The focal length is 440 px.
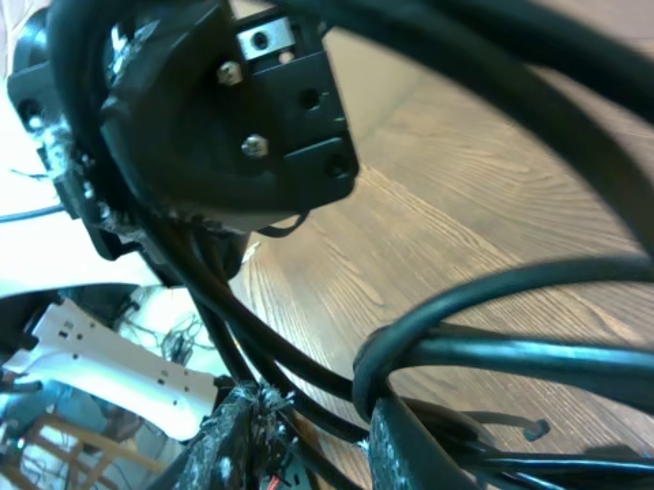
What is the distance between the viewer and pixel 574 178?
22.65 inches

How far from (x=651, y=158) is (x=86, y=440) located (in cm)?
254.1

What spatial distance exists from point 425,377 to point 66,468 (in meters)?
2.60

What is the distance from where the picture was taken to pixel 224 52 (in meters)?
0.12

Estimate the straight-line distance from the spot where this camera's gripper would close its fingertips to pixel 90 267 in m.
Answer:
0.26

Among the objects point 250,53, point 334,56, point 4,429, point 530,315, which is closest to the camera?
point 250,53

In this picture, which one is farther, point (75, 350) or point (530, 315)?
point (530, 315)

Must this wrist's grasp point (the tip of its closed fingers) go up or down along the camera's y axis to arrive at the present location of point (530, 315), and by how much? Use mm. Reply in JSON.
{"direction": "down", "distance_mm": 44}

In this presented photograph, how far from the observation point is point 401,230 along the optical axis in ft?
2.46

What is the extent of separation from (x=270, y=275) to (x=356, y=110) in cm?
43.4

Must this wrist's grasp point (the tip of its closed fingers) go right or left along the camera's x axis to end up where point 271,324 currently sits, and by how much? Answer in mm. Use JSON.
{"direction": "left", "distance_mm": 102}

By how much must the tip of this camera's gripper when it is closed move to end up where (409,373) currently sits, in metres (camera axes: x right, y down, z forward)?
(0.104, 0.126, 0.459)

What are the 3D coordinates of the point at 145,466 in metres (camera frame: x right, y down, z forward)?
(-0.945, 1.150, 2.286)

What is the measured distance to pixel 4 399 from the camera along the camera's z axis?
6.159 ft

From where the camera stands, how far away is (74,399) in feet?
6.98

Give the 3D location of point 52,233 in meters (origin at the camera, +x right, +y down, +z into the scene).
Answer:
(-0.186, -0.008, 0.297)

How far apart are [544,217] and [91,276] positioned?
51.7 cm

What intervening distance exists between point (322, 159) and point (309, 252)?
757 millimetres

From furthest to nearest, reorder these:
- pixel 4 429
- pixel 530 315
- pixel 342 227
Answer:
pixel 4 429, pixel 342 227, pixel 530 315

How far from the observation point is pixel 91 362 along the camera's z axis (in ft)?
1.36

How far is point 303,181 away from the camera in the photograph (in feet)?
0.47

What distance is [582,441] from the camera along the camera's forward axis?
1.270ft

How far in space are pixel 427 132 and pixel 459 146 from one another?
0.405 feet

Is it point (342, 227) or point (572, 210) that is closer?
point (572, 210)

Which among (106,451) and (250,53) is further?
(106,451)

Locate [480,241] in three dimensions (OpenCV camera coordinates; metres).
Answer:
(0.212, -0.005, 0.616)

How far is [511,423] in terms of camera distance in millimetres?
435
